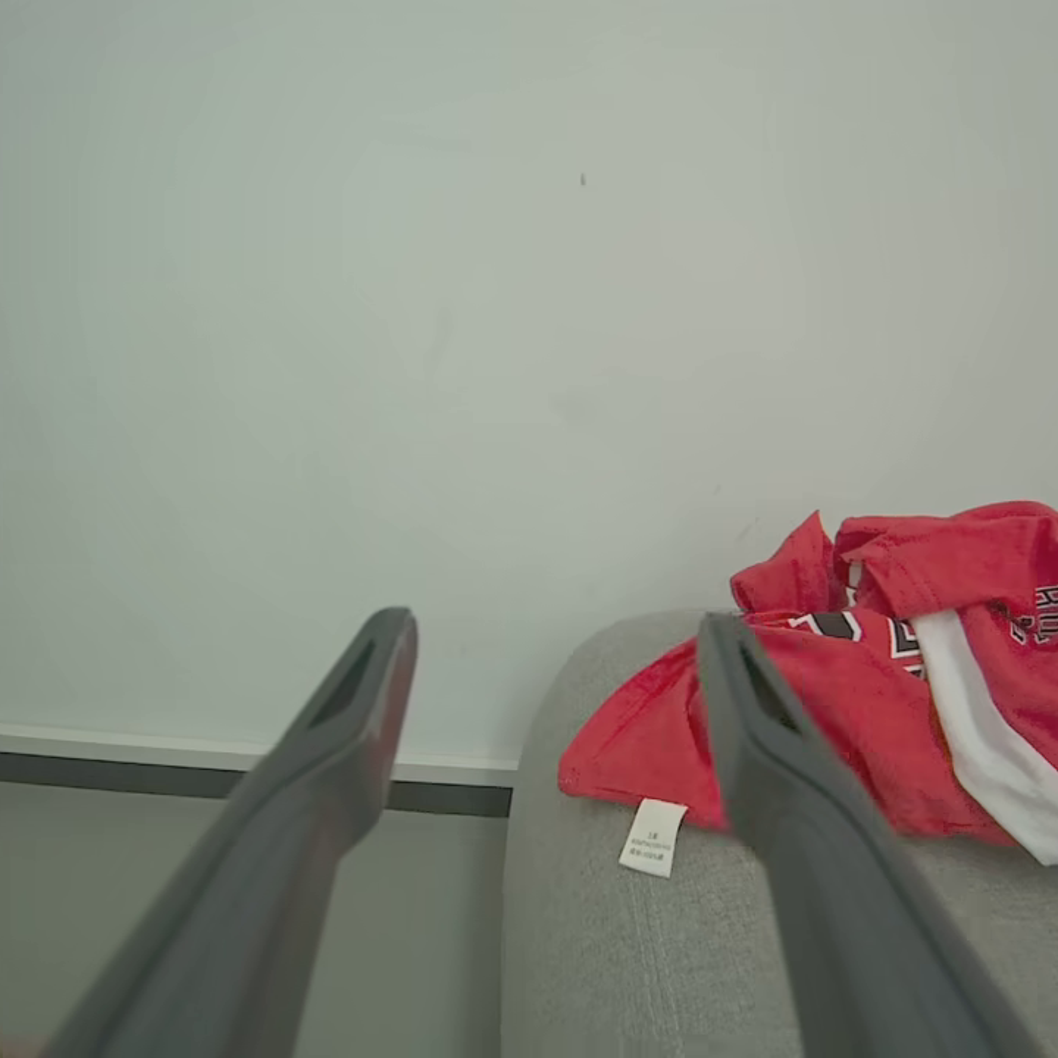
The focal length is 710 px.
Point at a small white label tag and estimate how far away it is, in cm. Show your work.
Location: (656, 825)
Endpoints: (643, 870), (662, 801)
Size in pixels = sqrt((662 - 643)**2 + (870 - 801)**2) = 72 px
Actual size ~ 3.0 cm
Distance = focal length * actual size / size in pixels = 710 * 3.0 / 72 = 29.6 cm
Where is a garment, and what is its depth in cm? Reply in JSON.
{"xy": [988, 637], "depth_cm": 29.0}
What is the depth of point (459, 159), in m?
0.48
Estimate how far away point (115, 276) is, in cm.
50.5
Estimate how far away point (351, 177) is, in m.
0.48
